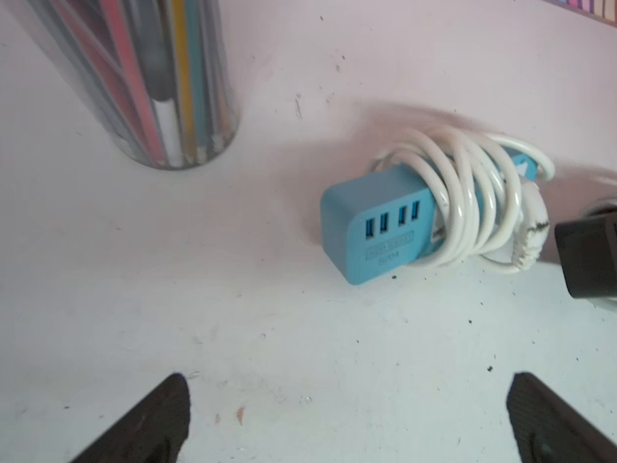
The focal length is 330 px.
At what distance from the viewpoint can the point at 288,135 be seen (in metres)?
0.245

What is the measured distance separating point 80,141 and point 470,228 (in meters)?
0.244

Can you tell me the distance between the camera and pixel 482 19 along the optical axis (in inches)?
12.15

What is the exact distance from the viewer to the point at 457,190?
17.1 cm

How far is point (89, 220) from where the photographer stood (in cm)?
21.4

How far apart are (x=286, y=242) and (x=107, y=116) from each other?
0.390ft

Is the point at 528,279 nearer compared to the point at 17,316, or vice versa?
the point at 17,316

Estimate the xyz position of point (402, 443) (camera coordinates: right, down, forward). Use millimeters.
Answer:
(59, 122, 207)

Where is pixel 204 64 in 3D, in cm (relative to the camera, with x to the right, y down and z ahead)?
(-4.8, -7.4, 15.9)

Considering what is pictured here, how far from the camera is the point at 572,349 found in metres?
0.236

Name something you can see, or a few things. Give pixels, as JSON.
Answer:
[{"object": "white cord", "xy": [465, 203]}]

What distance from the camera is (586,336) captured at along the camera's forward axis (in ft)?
0.787

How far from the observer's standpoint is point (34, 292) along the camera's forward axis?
20.3cm

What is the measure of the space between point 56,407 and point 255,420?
0.100 metres

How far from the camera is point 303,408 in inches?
8.07

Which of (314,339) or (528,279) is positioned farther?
(528,279)

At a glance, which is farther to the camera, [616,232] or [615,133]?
[615,133]

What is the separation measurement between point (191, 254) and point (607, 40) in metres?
0.488
